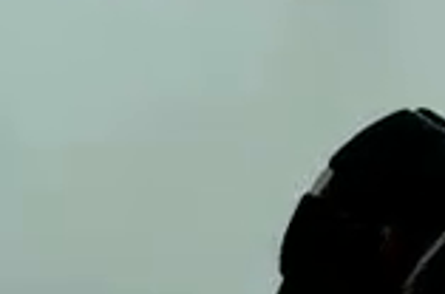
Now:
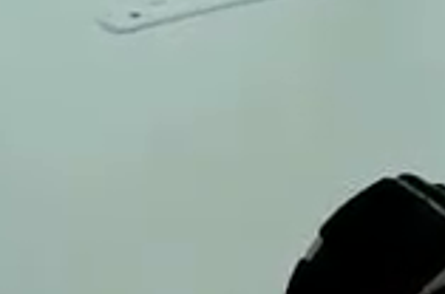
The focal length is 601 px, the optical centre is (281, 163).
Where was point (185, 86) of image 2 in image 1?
[168, 32]
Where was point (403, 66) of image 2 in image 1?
[395, 27]
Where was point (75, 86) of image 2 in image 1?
[51, 28]
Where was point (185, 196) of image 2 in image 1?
[166, 140]
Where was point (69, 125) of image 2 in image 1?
[44, 66]
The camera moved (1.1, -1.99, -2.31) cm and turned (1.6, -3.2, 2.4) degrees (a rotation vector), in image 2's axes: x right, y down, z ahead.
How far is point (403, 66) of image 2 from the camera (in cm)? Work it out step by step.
Same point in image 1: (395, 27)
Lens distortion: too large to triangulate
Estimated depth ~ 49.2 cm
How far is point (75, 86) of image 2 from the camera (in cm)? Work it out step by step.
Same point in image 1: (51, 28)
Lens distortion: too large to triangulate
Estimated depth ~ 42.7 cm
